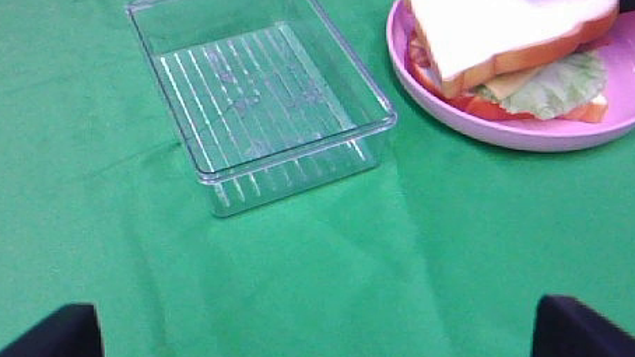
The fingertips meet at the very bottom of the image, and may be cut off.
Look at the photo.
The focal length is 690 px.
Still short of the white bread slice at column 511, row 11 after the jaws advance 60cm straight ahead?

No.

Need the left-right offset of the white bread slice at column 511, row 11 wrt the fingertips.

Right: 143mm.

